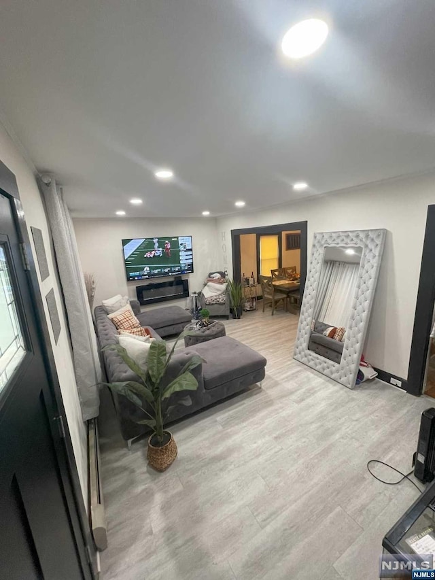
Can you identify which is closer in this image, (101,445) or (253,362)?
(101,445)

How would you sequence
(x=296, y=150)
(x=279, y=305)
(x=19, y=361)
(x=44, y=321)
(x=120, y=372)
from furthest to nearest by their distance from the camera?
(x=279, y=305)
(x=120, y=372)
(x=296, y=150)
(x=44, y=321)
(x=19, y=361)

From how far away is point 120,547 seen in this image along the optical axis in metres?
1.44

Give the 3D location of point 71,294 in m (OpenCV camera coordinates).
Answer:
(-1.33, 0.04, 2.13)

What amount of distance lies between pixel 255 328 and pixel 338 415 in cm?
248

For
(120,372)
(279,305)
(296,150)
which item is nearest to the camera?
(296,150)

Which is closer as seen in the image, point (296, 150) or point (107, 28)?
point (107, 28)

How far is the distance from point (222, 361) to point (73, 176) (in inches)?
91.1

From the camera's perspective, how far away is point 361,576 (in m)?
1.27

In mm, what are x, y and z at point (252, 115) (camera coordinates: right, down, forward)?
(168, -839, 1119)

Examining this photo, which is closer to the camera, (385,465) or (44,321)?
(44,321)

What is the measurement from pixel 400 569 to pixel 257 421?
54.5 inches

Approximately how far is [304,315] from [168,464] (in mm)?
2577

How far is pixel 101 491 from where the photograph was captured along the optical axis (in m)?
1.70

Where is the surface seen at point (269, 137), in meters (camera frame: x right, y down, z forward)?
(0.30, -0.89, 1.36)

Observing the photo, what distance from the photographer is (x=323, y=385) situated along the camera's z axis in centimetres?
290

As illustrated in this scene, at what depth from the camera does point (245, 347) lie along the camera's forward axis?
302cm

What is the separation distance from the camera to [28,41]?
656 mm

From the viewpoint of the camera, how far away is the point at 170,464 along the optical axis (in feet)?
6.35

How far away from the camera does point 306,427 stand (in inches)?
89.4

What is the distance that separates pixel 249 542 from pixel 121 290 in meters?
4.56

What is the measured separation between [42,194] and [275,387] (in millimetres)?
3120

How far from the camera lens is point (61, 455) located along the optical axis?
1010 millimetres
